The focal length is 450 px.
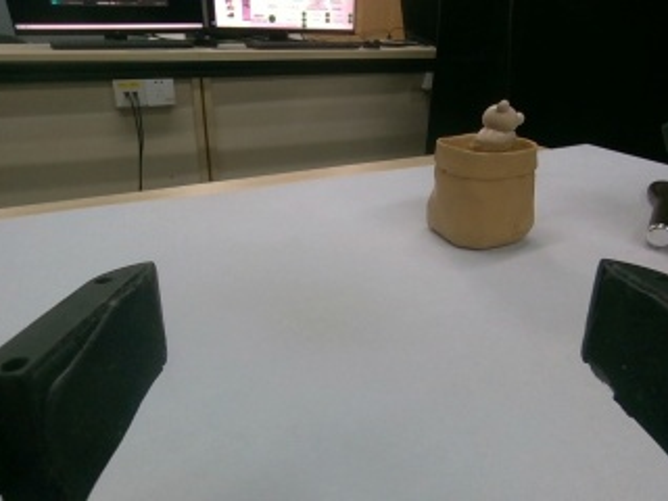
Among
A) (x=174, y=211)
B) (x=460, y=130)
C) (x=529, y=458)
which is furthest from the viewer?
(x=460, y=130)

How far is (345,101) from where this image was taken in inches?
63.97

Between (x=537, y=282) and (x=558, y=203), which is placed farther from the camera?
(x=558, y=203)

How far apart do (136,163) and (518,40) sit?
124.5 cm

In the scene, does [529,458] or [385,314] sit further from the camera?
[385,314]

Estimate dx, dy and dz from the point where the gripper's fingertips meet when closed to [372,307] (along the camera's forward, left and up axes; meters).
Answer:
(0.169, -0.016, -0.028)

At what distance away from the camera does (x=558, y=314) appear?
0.926 ft

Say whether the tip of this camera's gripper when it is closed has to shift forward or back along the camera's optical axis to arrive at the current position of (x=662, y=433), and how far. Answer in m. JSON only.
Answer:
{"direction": "back", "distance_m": 0.039}

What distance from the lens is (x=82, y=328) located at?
6.6 centimetres

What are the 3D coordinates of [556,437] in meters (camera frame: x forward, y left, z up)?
(0.197, -0.097, -0.081)

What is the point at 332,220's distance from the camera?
0.404m

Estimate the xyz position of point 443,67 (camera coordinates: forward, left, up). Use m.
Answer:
(1.432, -0.345, 0.577)

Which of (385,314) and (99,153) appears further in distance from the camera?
(99,153)

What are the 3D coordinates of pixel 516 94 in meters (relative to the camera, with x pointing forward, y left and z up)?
(1.430, -0.575, 0.491)

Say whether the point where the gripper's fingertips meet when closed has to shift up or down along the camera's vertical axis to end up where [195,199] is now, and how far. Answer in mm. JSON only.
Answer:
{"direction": "up", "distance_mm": 57}

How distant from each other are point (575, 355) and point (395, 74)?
1577 mm

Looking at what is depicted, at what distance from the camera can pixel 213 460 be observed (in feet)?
0.600

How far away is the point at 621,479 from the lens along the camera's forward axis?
0.180 meters

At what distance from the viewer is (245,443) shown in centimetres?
19.1

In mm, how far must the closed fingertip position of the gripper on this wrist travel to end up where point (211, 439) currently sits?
123

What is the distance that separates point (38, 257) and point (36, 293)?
0.171 feet

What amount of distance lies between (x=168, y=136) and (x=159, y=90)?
5.67 inches

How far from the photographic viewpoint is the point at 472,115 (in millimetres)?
1499

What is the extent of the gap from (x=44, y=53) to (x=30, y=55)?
0.115 ft

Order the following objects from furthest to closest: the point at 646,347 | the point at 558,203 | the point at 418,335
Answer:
the point at 558,203 > the point at 418,335 > the point at 646,347

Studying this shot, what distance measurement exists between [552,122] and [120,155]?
1299 millimetres

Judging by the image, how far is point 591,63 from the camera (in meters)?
1.158
